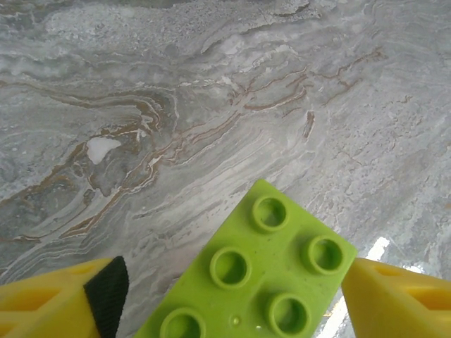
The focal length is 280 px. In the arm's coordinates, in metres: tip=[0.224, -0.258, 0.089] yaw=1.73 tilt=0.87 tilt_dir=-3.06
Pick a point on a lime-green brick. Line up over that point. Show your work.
Lime-green brick: at (265, 278)
Going straight down, the gripper lands at: (232, 273)
Offset right in the picture ≈ 0.005 m
Offset up in the picture ≈ -0.003 m
Picture right, in the arm's axes = (cos(yaw), sin(yaw)) = (cos(1.73), sin(1.73)) = (-0.159, 0.987)
Picture up, in the arm's axes = (-sin(yaw), cos(yaw)) = (-0.987, -0.159)
Move = offset right × picture right + offset up × picture up = 0.005 × (-0.159, 0.987) + (-0.003) × (-0.987, -0.159) = (0.002, 0.005) m
Target = tip + move = (0.224, -0.258) + (0.002, 0.005) = (0.226, -0.253) m
Distance to move = √(0.002² + 0.005²) = 0.005 m
Already lined up (within 0.02 m)? 0.005 < 0.02, so yes
